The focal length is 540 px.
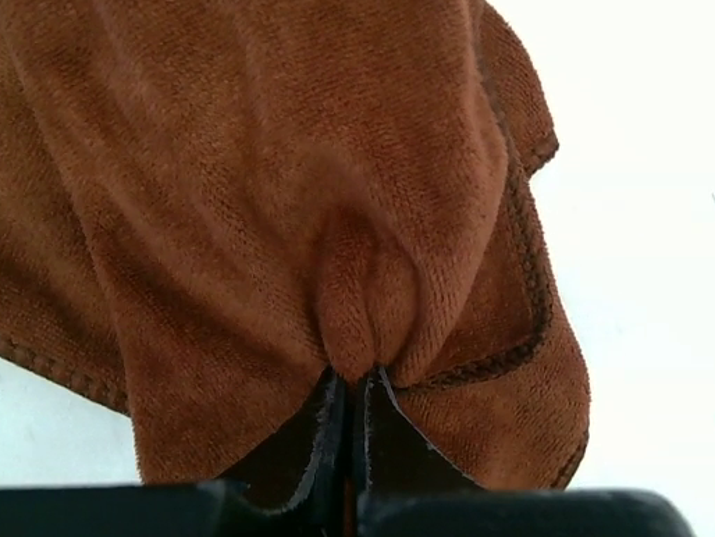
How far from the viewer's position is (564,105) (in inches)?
5.90

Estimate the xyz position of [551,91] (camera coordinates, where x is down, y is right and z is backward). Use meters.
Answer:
(-0.050, 0.054, -0.149)

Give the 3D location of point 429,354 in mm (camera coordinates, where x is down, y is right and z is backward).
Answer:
(20, 17, -127)

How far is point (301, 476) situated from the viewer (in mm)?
76

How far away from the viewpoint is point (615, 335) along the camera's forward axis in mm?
154

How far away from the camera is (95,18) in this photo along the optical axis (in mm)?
126

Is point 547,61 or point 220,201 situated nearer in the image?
point 220,201

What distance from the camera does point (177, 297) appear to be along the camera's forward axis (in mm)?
134

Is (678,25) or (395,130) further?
(678,25)

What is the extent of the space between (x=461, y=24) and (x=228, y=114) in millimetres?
56

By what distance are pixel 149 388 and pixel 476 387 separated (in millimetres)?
82

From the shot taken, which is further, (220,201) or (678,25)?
(678,25)

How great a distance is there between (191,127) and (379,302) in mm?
58

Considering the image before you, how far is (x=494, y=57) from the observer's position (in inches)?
5.41

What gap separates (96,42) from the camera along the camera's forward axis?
127 millimetres

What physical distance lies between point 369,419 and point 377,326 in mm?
30

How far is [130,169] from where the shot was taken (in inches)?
5.11

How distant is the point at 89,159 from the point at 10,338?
2.01 inches

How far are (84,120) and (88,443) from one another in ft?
0.280

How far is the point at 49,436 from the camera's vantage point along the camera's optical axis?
0.150 meters

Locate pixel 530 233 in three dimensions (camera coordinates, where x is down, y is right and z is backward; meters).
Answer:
(-0.009, 0.044, -0.135)
